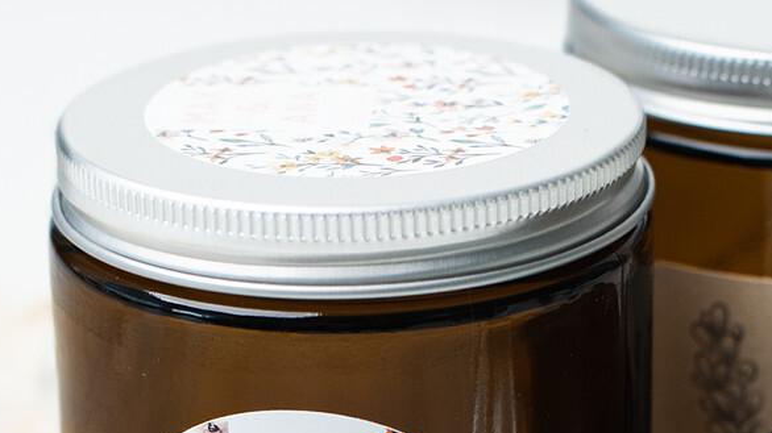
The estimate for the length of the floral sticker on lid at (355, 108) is 5.4 cm.
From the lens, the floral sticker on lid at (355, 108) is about 38.7 cm away.
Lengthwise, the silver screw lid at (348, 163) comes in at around 6.9 cm.
